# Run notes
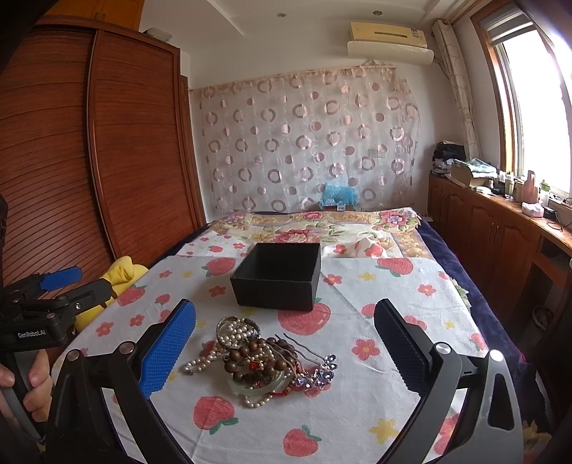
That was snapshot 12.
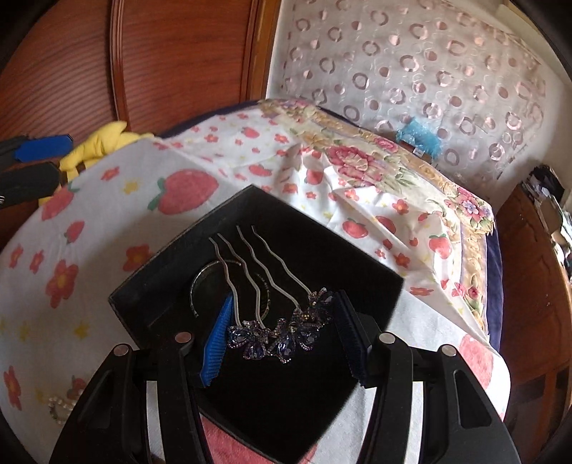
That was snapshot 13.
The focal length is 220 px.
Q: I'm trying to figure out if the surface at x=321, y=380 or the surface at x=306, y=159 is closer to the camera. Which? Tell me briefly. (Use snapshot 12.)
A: The surface at x=321, y=380 is closest.
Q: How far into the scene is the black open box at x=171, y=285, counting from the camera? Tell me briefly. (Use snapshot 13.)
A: Looks like 0.136 m.
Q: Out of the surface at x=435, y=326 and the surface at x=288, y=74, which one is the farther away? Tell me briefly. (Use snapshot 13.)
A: I think the surface at x=288, y=74.
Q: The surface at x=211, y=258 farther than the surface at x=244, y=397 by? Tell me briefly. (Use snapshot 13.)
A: The surface at x=211, y=258 is farther by 0.048 m.
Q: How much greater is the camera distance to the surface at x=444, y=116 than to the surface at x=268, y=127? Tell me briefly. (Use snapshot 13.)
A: Something like 0.303 m.
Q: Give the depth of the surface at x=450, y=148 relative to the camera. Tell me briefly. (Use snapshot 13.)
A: The surface at x=450, y=148 sits about 1.289 m away.
